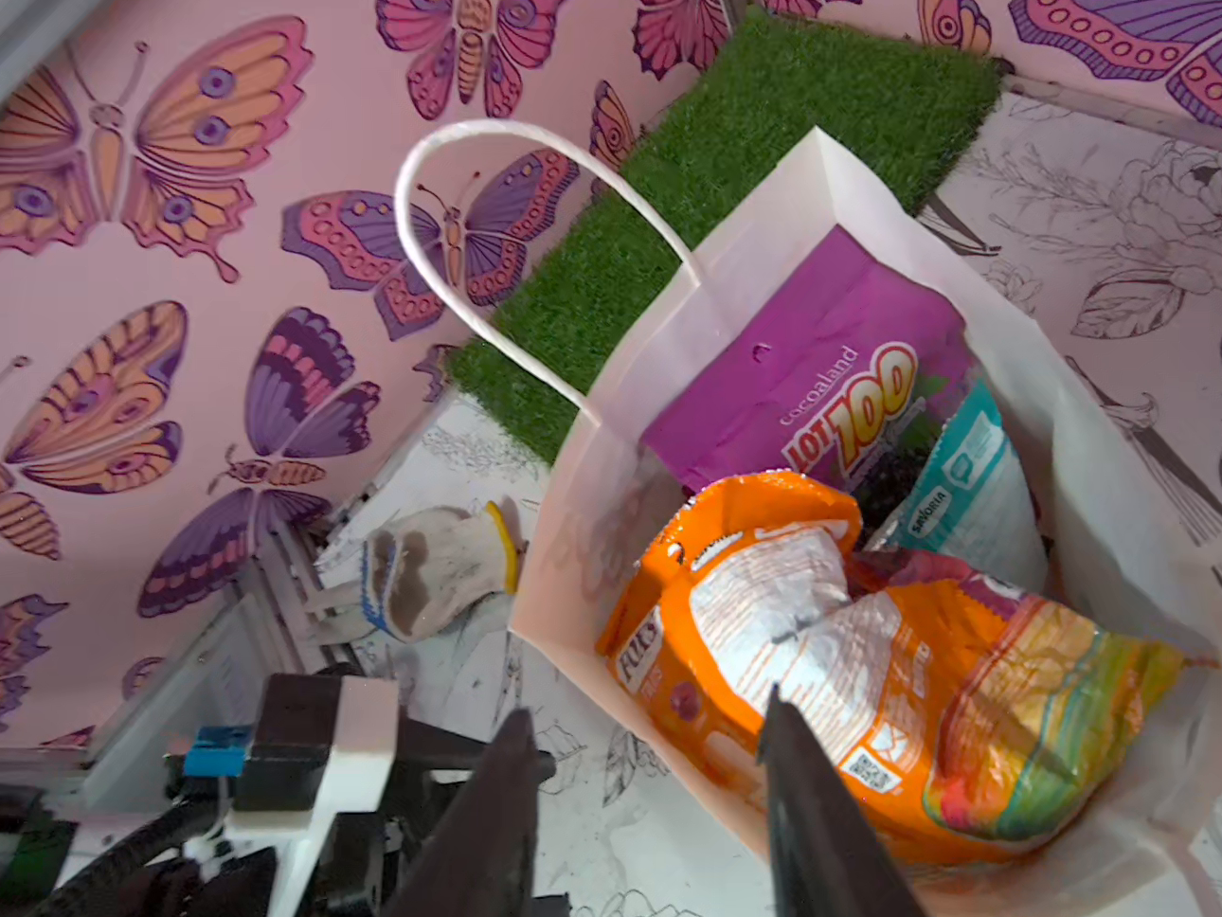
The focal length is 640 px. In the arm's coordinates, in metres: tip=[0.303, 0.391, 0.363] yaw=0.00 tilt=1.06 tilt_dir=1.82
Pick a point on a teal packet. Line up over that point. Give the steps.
Teal packet: pixel (963, 515)
Going straight down, the gripper lands at: (896, 790)
Error right in the picture ≈ 0.058 m
Error up in the picture ≈ 0.080 m
Picture right, in the arm's axes = (cos(yaw), sin(yaw)) = (cos(0.00), sin(0.00)) = (1.000, 0.000)
Picture up, in the arm's axes = (-sin(yaw), cos(yaw)) = (0.000, 1.000)
Move = error right × picture right + error up × picture up = 0.058 × (1.000, 0.000) + 0.080 × (0.000, 1.000) = (0.058, 0.080) m
New position = tip + move = (0.303, 0.391) + (0.058, 0.080) = (0.361, 0.471) m
Distance to move = √(0.058² + 0.080²) = 0.099 m
Lined up before the move (within 0.02 m)? 0.099 ≥ 0.02, so no
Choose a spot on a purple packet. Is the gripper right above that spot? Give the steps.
Purple packet: pixel (837, 385)
Going straight down, the gripper lands at: (896, 790)
Error right in the picture ≈ 0.023 m, ignoring height (the point only appears left of the landing spot because of the viewpoint)
Error up in the picture ≈ 0.124 m
Picture right, in the arm's axes = (cos(yaw), sin(yaw)) = (cos(0.00), sin(0.00)) = (1.000, 0.000)
Picture up, in the arm's axes = (-sin(yaw), cos(yaw)) = (0.000, 1.000)
Move = error right × picture right + error up × picture up = 0.023 × (1.000, 0.000) + 0.124 × (0.000, 1.000) = (0.023, 0.124) m
New position = tip + move = (0.303, 0.391) + (0.023, 0.124) = (0.326, 0.515) m
Distance to move = √(0.023² + 0.124²) = 0.126 m
Lined up (within 0.02 m)? 0.126 ≥ 0.02, so no
